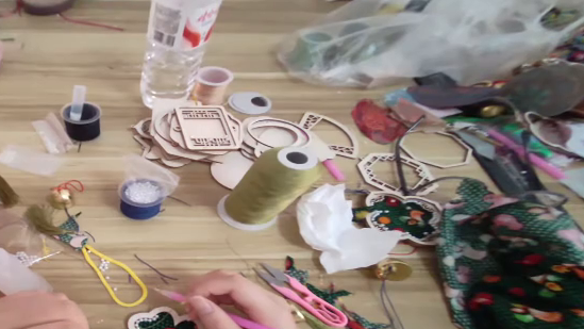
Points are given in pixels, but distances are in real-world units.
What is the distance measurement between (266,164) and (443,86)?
16.65 inches

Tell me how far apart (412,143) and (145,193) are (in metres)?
0.364

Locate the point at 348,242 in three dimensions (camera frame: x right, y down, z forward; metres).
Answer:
(0.056, 0.100, 0.379)

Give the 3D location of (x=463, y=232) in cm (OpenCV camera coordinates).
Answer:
(16.2, 9.8, 45.8)

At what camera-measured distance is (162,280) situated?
11.13 inches

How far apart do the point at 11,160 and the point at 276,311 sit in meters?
0.346

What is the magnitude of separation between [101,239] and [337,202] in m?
0.236

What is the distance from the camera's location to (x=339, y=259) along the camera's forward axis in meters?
0.366

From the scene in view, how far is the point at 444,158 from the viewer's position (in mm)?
558

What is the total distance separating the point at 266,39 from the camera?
660 mm

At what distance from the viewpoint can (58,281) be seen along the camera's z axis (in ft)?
0.782

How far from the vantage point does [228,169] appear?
0.411m

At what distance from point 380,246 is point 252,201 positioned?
13.7 centimetres

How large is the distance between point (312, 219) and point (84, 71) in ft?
1.362

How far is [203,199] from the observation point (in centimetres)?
37.2

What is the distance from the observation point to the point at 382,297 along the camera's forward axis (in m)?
0.363

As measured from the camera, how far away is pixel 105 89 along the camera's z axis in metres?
0.462

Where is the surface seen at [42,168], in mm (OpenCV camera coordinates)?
(-261, -11, 321)
